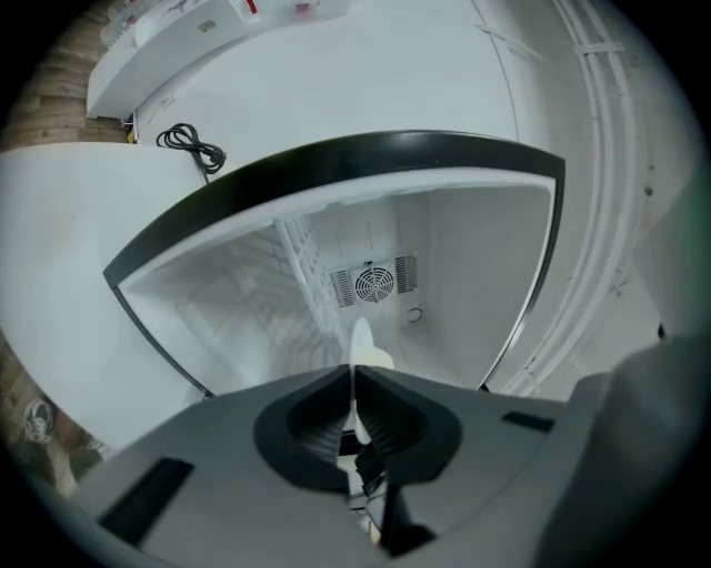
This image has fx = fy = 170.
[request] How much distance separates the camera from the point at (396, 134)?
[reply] Maybe 6.5 centimetres.
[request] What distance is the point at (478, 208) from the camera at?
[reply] That's 17.7 centimetres.
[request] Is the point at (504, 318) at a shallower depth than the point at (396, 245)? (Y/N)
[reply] Y
